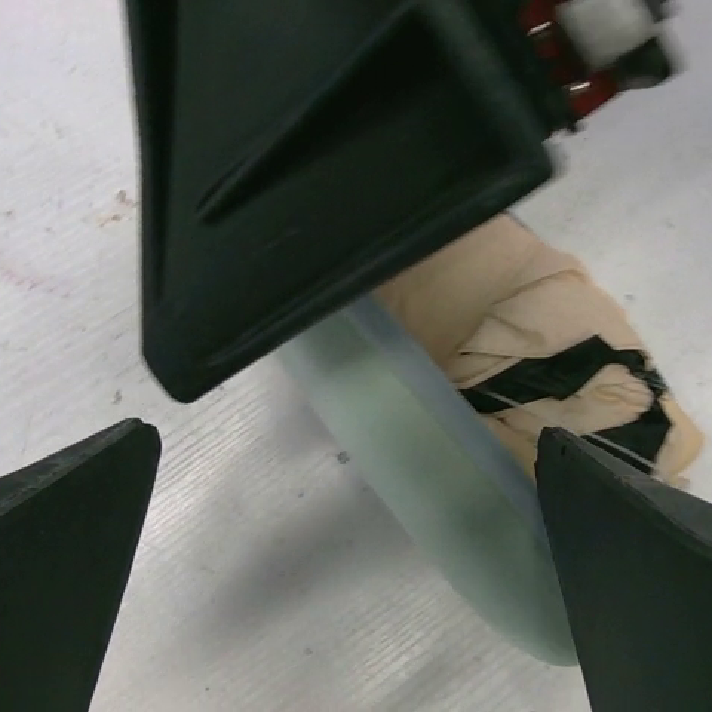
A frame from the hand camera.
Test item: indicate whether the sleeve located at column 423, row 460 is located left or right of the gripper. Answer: Right
